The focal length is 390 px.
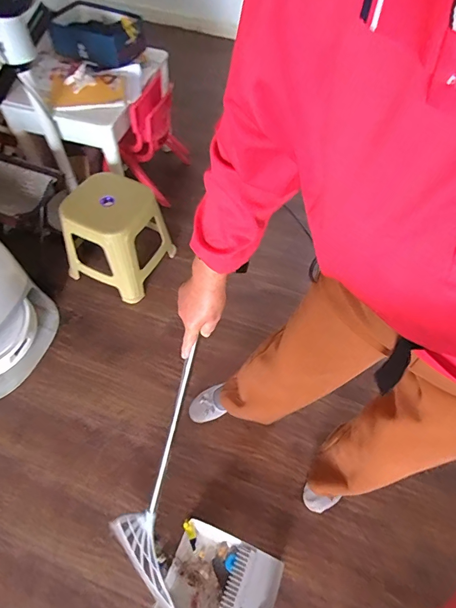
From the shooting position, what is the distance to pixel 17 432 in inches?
42.73

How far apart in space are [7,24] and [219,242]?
2.976 ft

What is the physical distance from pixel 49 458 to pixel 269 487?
0.600 m

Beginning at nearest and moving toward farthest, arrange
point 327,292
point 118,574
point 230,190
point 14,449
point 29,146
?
point 230,190 < point 327,292 < point 118,574 < point 14,449 < point 29,146

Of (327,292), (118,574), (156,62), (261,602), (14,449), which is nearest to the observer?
(327,292)

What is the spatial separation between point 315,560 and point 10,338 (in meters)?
1.016

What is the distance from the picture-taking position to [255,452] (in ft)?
3.593

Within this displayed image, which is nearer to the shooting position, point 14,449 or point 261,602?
point 261,602

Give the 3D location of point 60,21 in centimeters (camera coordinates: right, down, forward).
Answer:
(-54.9, -92.4, 126.9)

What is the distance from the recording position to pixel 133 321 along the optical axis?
1.294m

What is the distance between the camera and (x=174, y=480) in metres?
1.021

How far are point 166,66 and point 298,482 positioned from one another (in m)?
1.457

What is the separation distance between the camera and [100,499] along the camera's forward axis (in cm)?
102.2

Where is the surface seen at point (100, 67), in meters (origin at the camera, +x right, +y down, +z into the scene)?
(-0.421, -0.780, 1.280)

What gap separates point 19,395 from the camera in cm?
113.7

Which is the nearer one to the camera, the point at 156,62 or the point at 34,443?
the point at 34,443

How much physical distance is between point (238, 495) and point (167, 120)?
1253 millimetres

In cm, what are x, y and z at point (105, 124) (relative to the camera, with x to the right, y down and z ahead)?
(-37.0, -54.2, 117.4)

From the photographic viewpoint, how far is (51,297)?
1.253m

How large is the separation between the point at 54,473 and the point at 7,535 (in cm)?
16.4

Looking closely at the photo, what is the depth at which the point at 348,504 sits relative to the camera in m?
1.052

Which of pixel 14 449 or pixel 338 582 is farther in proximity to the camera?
pixel 14 449

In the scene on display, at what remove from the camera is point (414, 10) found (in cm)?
18.1
